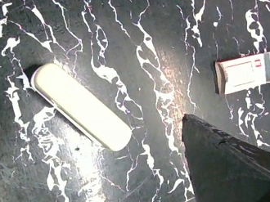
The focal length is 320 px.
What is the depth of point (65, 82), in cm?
28.7
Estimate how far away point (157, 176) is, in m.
0.367
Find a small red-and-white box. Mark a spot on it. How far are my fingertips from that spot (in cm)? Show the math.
Where the fingertips would meet: at (87, 122), depth ≈ 14.9 cm
Small red-and-white box: at (256, 70), depth ≈ 40.2 cm
Forward = object depth - fingertip depth = 40.2 - 14.9 = 25.3 cm
Right of the fingertips ≈ 21.1 cm
Down from the fingertips ≈ -3.3 cm
Distance = √(forward² + right² + down²) = √(25.3² + 21.1² + (-3.3)²) = 33.1 cm
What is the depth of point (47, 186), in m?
0.324
